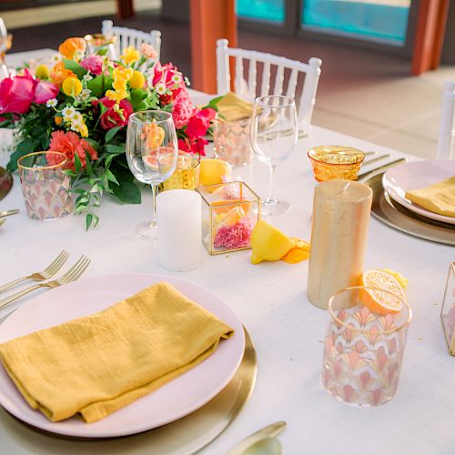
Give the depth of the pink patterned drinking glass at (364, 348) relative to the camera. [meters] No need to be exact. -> 1.1 meters.
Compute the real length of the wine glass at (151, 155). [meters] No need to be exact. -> 0.2 meters.
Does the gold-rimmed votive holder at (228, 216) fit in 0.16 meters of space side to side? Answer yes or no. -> Yes.
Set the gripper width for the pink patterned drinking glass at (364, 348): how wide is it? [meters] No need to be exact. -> 0.1 meters.
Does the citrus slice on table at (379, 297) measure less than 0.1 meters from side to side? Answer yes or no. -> Yes.
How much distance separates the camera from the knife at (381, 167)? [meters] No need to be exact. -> 1.6 meters.
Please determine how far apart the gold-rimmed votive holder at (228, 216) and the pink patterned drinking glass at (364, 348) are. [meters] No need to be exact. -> 0.4 meters.
